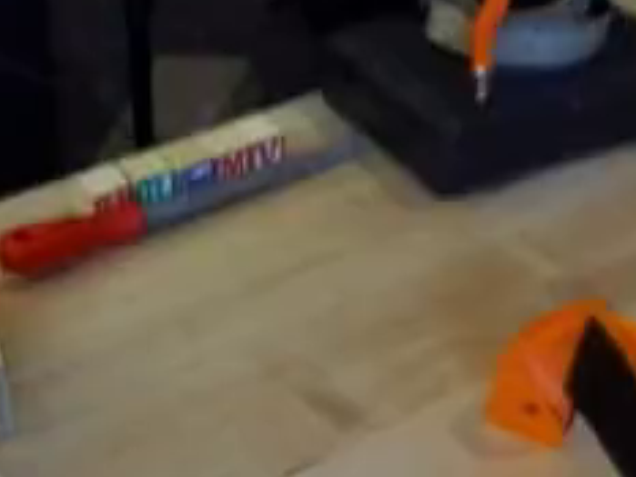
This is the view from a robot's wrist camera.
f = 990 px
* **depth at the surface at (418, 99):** 72.1 cm
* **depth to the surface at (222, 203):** 71.0 cm
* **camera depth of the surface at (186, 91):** 226.4 cm
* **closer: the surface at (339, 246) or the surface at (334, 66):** the surface at (339, 246)
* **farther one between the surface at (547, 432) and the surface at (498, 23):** the surface at (498, 23)
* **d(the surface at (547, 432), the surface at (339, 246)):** 19.5 cm
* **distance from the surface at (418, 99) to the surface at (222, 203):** 15.2 cm
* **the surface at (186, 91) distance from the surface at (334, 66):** 151.3 cm
